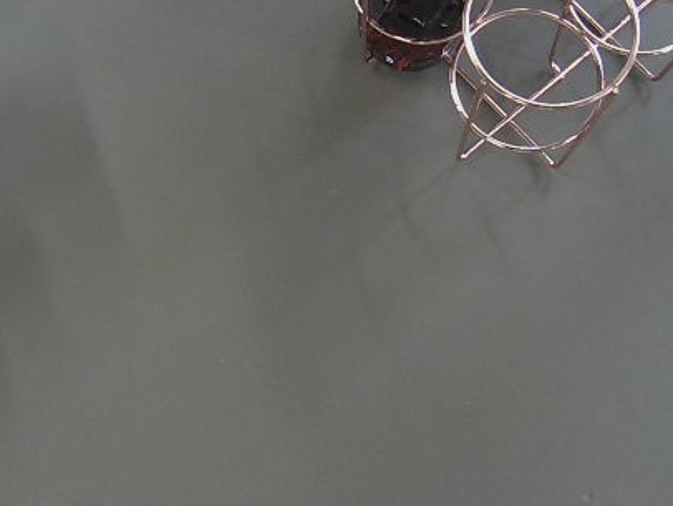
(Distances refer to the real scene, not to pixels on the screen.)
The vector from the spot at pixel x=585, y=463 to the spot at pixel x=571, y=481 has a length of 14mm.
The spot at pixel x=169, y=25 sits 516mm from the camera.
The image puts the spot at pixel x=378, y=272 at a depth of 474mm.
Straight-line distance, the spot at pixel x=169, y=25 to the spot at pixel x=264, y=92: 79mm.
